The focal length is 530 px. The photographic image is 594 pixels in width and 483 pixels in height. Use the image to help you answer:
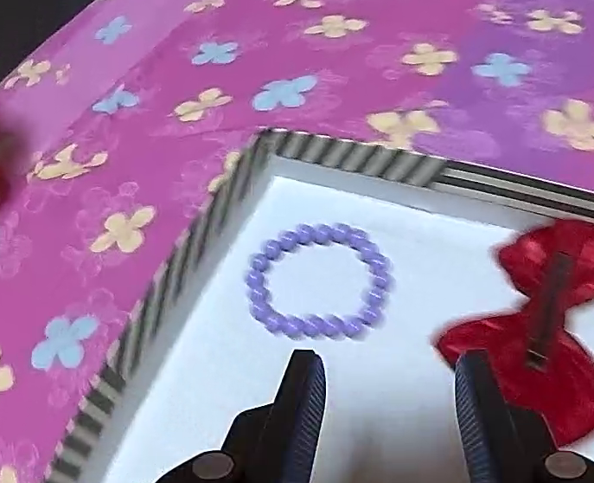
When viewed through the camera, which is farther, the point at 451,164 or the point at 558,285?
the point at 451,164

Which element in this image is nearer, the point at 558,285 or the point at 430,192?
the point at 558,285

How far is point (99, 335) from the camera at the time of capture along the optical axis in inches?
10.27

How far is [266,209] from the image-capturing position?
28.7 cm

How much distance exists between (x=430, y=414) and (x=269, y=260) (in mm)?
109

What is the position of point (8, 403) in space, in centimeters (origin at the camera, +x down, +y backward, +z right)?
(8.5, -24.6, -15.8)

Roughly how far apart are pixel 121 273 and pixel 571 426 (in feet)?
0.766

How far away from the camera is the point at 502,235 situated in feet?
0.810

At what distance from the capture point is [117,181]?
12.95 inches

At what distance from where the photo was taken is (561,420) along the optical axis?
0.591 feet

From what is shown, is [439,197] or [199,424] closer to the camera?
[199,424]

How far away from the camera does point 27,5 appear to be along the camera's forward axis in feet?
3.181

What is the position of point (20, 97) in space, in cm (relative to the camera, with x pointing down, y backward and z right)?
(-12.7, -43.1, -26.0)

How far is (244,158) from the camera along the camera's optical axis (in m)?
0.269

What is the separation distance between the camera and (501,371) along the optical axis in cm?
19.7

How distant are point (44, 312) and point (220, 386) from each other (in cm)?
12.2

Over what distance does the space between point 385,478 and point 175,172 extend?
216 millimetres

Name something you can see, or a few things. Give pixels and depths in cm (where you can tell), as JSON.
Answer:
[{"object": "red bow hair clip", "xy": [544, 324], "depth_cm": 19.9}, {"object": "purple bead bracelet", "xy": [321, 282]}]
